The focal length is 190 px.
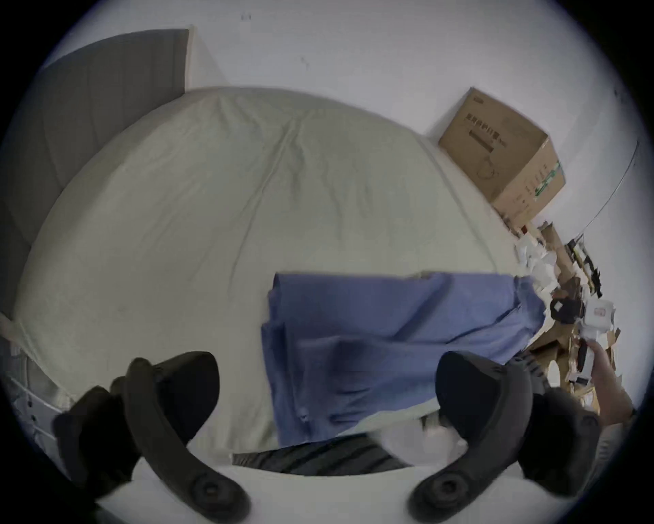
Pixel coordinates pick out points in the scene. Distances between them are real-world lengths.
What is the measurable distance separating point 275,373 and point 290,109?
670 millimetres

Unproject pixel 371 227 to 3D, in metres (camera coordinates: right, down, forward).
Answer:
(0.065, -0.052, 0.276)

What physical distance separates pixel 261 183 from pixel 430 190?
405 millimetres

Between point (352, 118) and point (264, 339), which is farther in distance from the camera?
point (352, 118)

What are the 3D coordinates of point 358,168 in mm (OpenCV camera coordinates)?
(63, -191, 361)

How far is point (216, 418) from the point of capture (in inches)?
4.37

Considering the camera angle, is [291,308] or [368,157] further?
[368,157]

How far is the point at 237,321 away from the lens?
162mm

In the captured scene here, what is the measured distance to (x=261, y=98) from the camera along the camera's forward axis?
0.51 m

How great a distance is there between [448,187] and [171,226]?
2.285 ft

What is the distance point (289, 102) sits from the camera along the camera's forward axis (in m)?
0.53

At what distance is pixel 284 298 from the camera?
176mm

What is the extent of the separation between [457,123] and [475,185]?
457mm

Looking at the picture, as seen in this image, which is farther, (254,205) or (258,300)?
(254,205)

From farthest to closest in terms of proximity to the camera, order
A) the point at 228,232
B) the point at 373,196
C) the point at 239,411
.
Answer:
the point at 373,196 → the point at 228,232 → the point at 239,411

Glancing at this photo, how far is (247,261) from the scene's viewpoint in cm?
19.4

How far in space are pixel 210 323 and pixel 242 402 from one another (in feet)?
0.25

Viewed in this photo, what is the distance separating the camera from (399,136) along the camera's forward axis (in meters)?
0.65

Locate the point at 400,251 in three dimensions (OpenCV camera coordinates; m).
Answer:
(0.105, -0.017, 0.268)

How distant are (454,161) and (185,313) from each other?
1288 millimetres

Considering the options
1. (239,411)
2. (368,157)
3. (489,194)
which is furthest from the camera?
(489,194)

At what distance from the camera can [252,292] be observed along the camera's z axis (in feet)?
0.59

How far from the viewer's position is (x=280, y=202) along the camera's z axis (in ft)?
0.81
